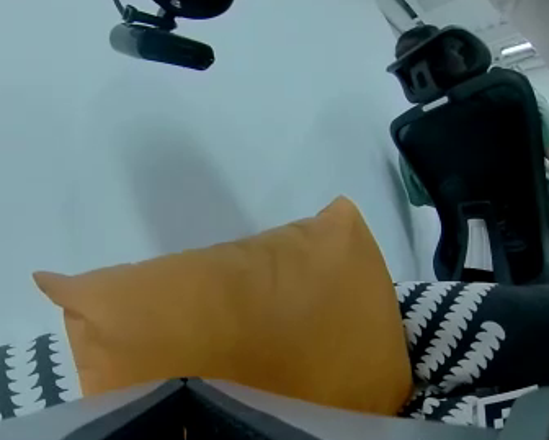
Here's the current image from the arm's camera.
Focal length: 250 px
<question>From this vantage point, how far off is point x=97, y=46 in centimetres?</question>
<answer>37.5 cm</answer>
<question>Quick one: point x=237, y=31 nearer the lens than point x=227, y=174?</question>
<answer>Nope</answer>
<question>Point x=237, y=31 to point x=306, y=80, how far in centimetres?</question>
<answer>24.7 cm</answer>
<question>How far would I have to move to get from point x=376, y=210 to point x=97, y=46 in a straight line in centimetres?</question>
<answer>82.1 cm</answer>
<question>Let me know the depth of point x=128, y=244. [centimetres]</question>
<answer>36.1 cm</answer>
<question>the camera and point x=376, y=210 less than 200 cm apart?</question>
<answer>Yep</answer>
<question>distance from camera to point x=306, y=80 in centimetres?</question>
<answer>76.2 cm</answer>
